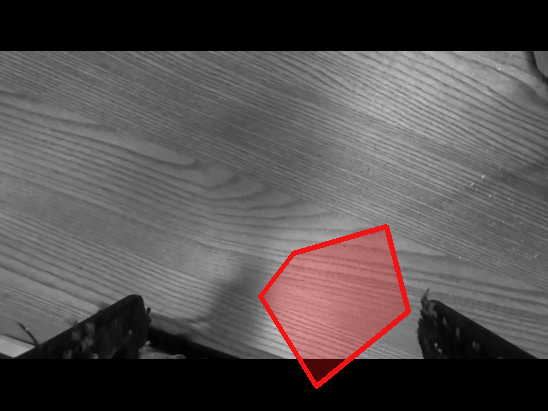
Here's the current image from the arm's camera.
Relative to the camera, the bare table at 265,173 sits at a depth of 11.3 inches.
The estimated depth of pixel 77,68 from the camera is 10.9 inches.
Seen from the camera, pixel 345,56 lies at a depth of 9.8 inches.
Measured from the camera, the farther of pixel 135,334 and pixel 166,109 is pixel 166,109.
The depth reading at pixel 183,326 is 14.0 inches.
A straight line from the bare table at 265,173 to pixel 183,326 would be 7.9 inches long.
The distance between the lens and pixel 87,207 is 12.6 inches.
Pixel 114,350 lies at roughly 3.2 inches from the camera.
